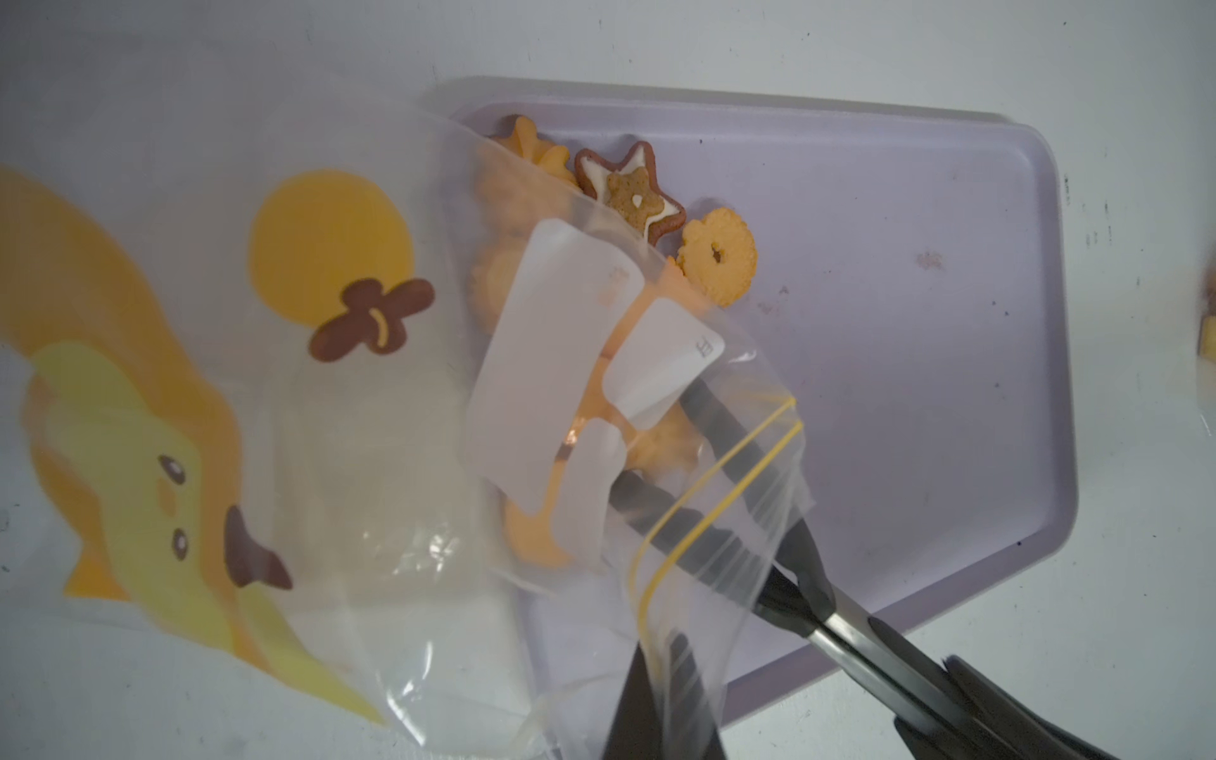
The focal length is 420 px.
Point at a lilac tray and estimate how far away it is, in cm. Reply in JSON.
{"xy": [901, 310], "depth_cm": 26.0}
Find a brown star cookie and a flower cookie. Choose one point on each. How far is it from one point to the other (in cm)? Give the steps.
Brown star cookie: at (635, 199), depth ≈ 18.5 cm
Flower cookie: at (715, 259), depth ≈ 20.8 cm
Difference in the image plane ≈ 4.3 cm
Depth difference = 20.8 − 18.5 = 2.3 cm
Distance = √(difference in the image plane² + depth difference²) = √(4.3² + 2.3²) = 4.9 cm
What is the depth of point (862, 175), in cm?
24.6
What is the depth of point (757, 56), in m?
0.220
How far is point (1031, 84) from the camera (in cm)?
30.2
